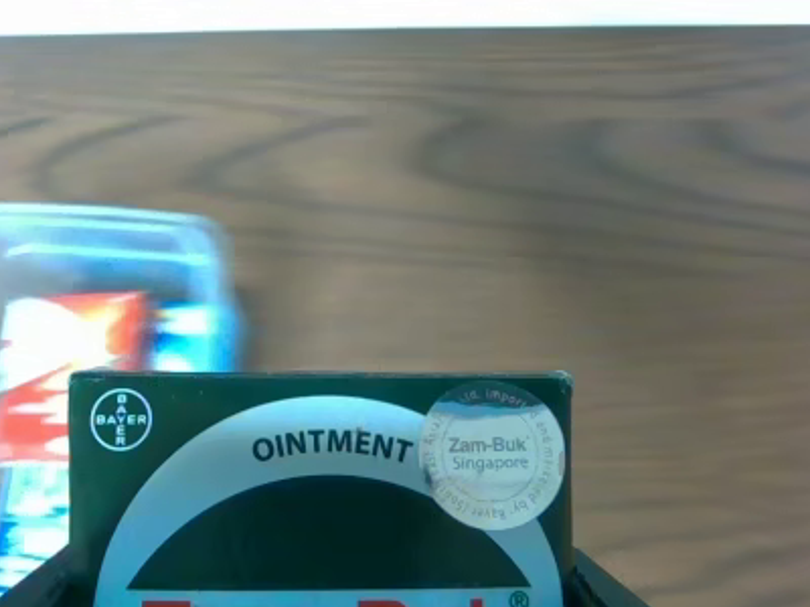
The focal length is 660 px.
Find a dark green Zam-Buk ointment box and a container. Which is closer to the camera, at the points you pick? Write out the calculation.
Dark green Zam-Buk ointment box: pixel (322, 535), depth ≈ 7.6 cm
Container: pixel (69, 237), depth ≈ 31.0 cm
Compare the depths: 7.6 < 31.0
Closer: dark green Zam-Buk ointment box
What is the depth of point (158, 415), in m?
0.078
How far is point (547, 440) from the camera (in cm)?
7.8
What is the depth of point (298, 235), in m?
0.391
